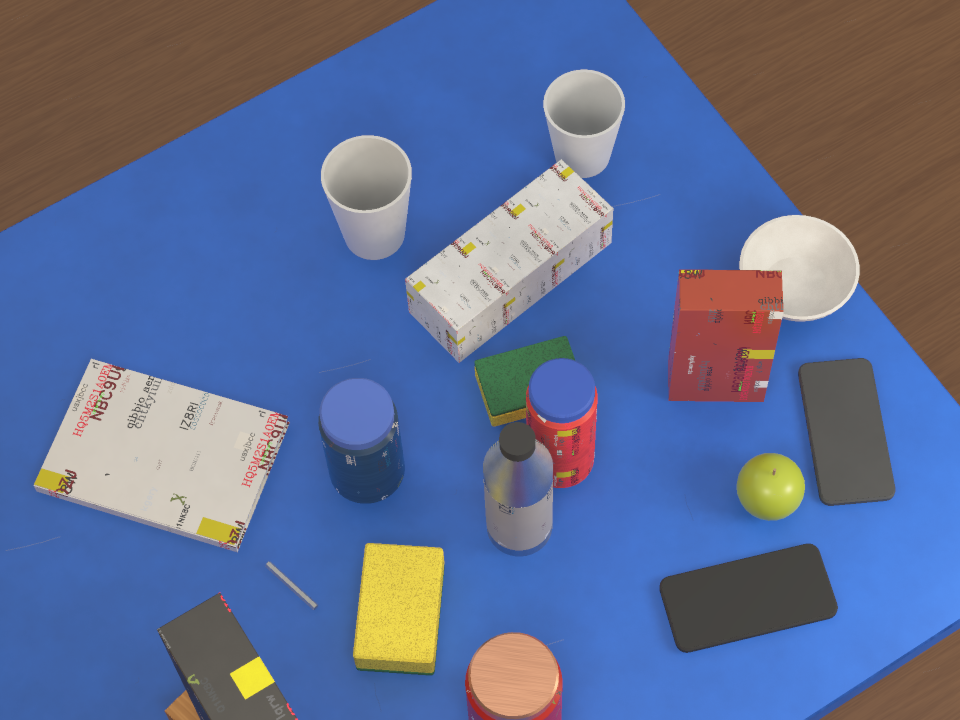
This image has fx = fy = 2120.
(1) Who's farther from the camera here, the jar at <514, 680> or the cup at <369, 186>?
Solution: The cup
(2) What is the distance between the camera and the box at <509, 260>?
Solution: 1.95 m
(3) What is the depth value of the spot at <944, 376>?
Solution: 2.73 m
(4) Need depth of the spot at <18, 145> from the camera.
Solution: 2.93 m
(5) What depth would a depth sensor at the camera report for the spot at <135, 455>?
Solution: 1.93 m
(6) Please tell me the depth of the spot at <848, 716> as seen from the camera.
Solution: 2.54 m
